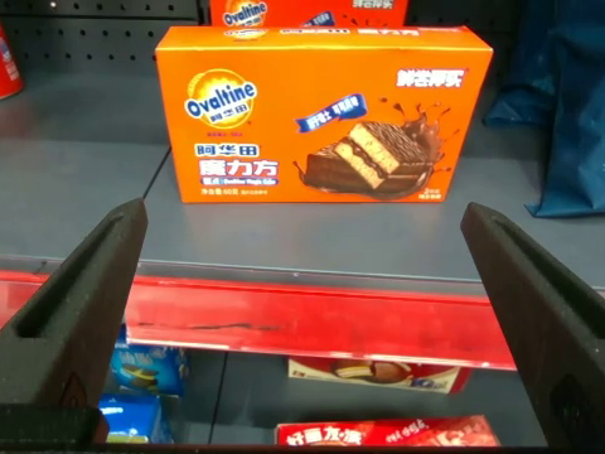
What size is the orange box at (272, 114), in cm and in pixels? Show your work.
True span ~ 18.6 cm
Edge pixels: (165, 114), (470, 114)
Span in pixels = 470 - 165 = 305 px
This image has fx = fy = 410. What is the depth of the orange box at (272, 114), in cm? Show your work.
Distance = focal length * true span / span in pixels = 410 * 18.6 / 305 = 25.0 cm
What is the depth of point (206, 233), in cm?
26.0
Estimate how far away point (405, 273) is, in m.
0.237
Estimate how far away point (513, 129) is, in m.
0.390
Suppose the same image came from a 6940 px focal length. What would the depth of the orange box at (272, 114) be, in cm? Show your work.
Distance = focal length * true span / span in pixels = 6940 * 18.6 / 305 = 423.2 cm
